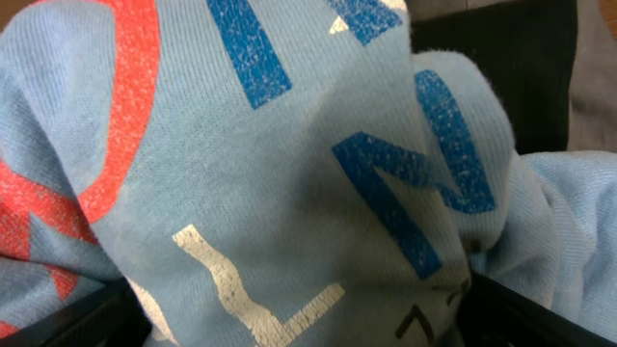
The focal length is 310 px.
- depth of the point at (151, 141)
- The distance from the camera to the point at (151, 141) comes out to 6.5 cm.
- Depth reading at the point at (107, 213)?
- The camera is separated from the point at (107, 213) by 6.7 cm.
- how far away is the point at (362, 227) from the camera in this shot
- From where the picture was taken, the point at (362, 227) is about 6.7 cm away.
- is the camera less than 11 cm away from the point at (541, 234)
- Yes
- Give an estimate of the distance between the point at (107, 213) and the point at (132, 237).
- The point at (107, 213) and the point at (132, 237) sit about 0.8 cm from each other.
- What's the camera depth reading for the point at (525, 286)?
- Relative to the camera, the point at (525, 286) sits at a depth of 8.1 cm.
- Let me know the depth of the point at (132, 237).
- The point at (132, 237) lies at roughly 6.6 cm from the camera.
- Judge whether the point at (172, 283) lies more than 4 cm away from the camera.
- Yes
